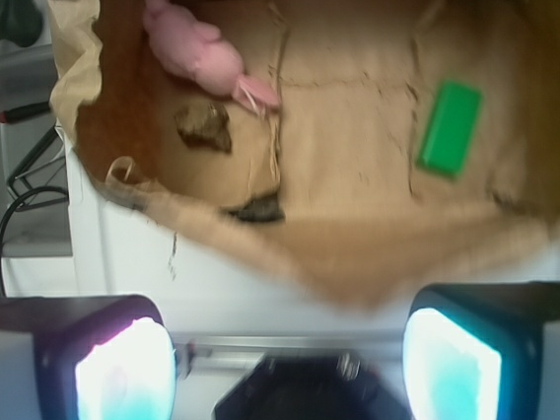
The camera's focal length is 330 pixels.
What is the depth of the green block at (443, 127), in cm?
25.3
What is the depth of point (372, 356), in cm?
25.7
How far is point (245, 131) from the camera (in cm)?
25.4
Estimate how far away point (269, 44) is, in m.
0.25
